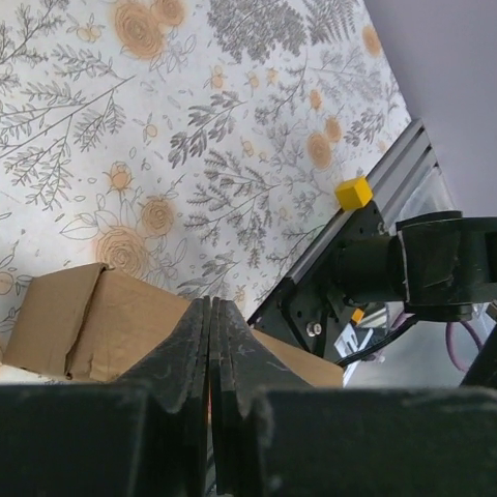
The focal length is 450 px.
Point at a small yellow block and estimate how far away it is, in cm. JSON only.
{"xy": [353, 191], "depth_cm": 46.1}
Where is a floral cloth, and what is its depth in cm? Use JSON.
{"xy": [27, 139], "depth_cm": 26.8}
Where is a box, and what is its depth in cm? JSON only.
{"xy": [96, 318], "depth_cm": 18.1}
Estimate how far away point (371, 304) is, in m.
0.493
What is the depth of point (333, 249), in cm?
44.2
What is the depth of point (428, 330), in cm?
57.0
